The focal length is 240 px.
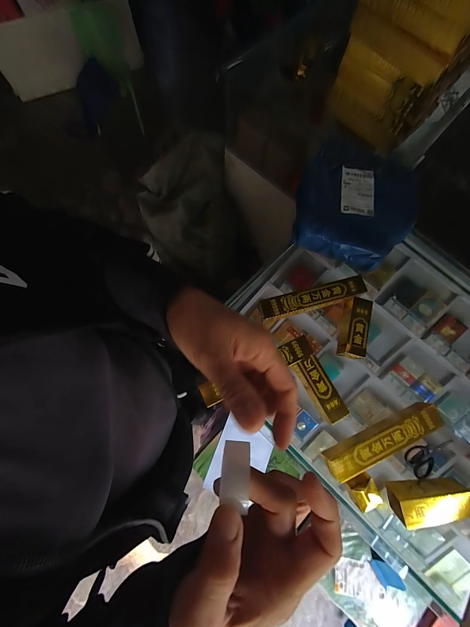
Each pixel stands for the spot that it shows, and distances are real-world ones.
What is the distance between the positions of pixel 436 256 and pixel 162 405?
0.707m

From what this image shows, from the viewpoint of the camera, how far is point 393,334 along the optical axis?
2.034 feet

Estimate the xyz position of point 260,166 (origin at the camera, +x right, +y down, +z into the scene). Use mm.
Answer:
(97, -562, 936)

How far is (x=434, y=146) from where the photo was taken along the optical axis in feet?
4.945

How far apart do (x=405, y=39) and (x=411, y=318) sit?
57.2cm

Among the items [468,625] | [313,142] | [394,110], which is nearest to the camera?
[468,625]

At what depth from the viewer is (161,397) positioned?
16.68 inches

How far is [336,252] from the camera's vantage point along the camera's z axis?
1.785 ft

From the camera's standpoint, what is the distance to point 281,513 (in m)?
0.155

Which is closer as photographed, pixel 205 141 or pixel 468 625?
pixel 468 625

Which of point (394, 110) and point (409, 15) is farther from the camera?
point (394, 110)

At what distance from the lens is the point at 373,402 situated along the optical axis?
629 millimetres

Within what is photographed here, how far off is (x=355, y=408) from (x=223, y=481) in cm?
59.4

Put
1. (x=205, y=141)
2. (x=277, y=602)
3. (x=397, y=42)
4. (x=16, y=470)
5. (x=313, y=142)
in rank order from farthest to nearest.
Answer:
1. (x=205, y=141)
2. (x=313, y=142)
3. (x=397, y=42)
4. (x=16, y=470)
5. (x=277, y=602)

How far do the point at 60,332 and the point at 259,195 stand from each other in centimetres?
102.7

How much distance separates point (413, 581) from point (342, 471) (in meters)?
0.495

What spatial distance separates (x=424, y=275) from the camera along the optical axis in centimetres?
60.8

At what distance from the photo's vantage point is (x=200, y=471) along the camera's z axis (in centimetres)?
66.6

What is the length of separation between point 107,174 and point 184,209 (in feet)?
3.793

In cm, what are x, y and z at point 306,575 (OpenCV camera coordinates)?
(4.1, 15.0, 14.1)

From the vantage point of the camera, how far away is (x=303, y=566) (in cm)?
14.3

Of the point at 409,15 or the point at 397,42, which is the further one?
the point at 397,42

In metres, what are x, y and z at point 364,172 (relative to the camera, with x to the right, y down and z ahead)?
(0.296, -0.324, 0.561)
